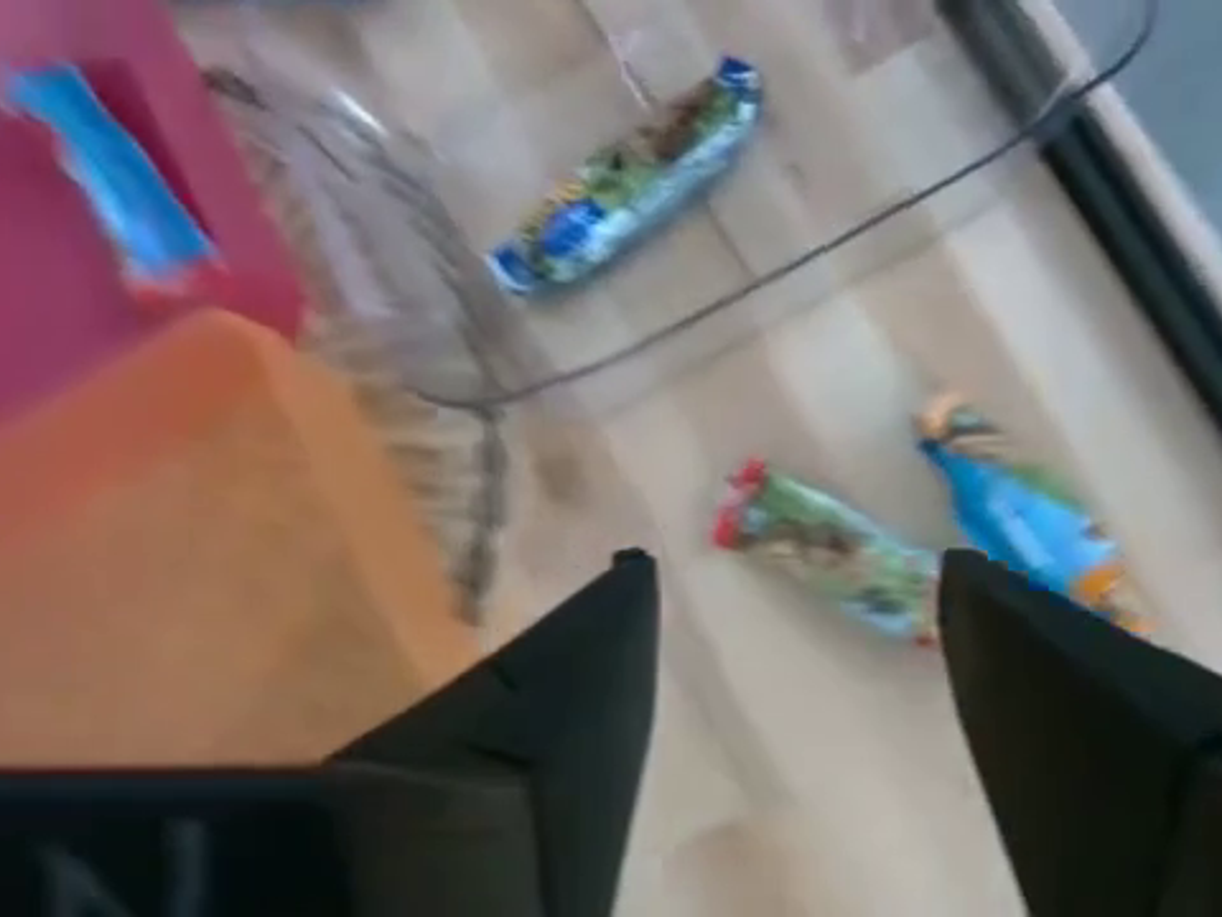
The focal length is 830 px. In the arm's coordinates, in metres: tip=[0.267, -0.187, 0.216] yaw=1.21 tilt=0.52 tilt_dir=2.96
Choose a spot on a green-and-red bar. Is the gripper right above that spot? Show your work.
Green-and-red bar: pixel (826, 551)
Going straight down, the gripper lands at: (823, 586)
Offset right in the image: about 0.001 m
Offset up in the image: about 0.013 m
Image right, in the arm's axes = (cos(yaw), sin(yaw)) = (cos(1.21), sin(1.21)) = (0.353, 0.936)
Image up, in the arm's axes = (-sin(yaw), cos(yaw)) = (-0.936, 0.353)
Move = offset right * image right + offset up * image up = 0.001 * (0.353, 0.936) + 0.013 * (-0.936, 0.353) = (-0.012, 0.006) m
New position = tip + move = (0.267, -0.187) + (-0.012, 0.006) = (0.255, -0.181) m
Length of the move = sqrt((-0.012)^2 + 0.006^2) = 0.013 m
Lined up (within 0.02 m)? 0.013 < 0.02, so yes
